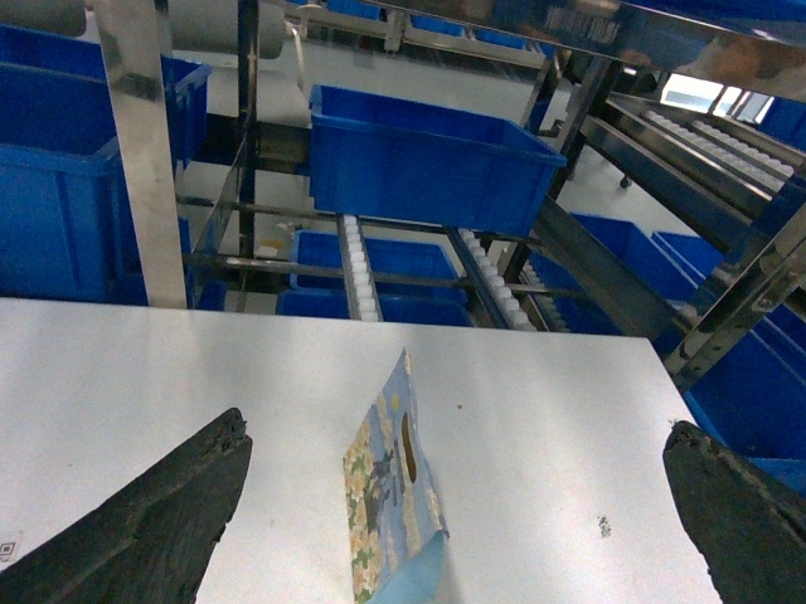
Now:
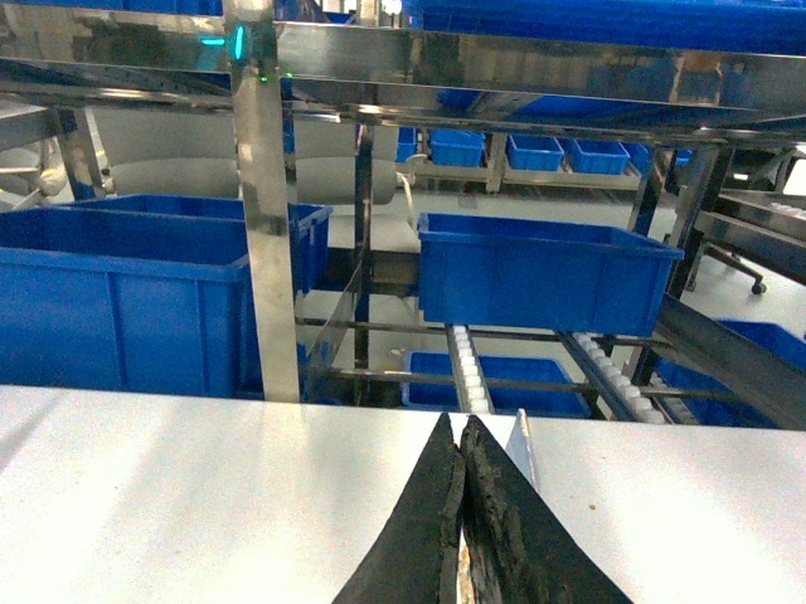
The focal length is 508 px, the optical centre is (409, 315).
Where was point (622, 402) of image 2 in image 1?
[495, 301]
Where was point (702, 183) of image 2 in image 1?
[593, 87]
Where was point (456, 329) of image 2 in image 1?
[346, 219]
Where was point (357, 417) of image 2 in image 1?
[248, 324]
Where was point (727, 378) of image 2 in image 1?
[584, 279]
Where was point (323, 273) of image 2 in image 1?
[203, 142]
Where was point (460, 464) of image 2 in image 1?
on the gripper
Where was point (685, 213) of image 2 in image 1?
[576, 110]
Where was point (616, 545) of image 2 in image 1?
[474, 437]
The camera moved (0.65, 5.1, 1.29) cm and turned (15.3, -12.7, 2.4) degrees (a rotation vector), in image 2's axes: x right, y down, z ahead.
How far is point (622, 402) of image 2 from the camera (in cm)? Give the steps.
Match in image 1: (495, 301)
Lens distortion: small
Without the rotation = (495, 301) rotated by (-15.3, 12.7, -2.4) degrees = (625, 437)
Parallax in y = 437 − 402 = 35 px
Pixels from centre = 437 − 315 = 122 px
Depth = (focal length × move down − pixels from centre × move ahead) ÷ parallax = (508 × 5.1 − 122 × 1.29) ÷ 35 = (2590.8 − 157.38) ÷ 35 = 2433.42 ÷ 35 = 69.5 cm
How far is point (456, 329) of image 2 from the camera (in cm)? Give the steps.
Match in image 1: (346, 219)
Lens distortion: small
Without the rotation = (346, 219) rotated by (-15.3, 12.7, -2.4) degrees = (459, 357)
Parallax in y = 357 − 329 = 28 px
Pixels from centre = 357 − 315 = 42 px
Depth = (focal length × move down − pixels from centre × move ahead) ÷ parallax = (508 × 5.1 − 42 × 1.29) ÷ 28 = (2590.8 − 54.18) ÷ 28 = 2536.62 ÷ 28 = 90.6 cm
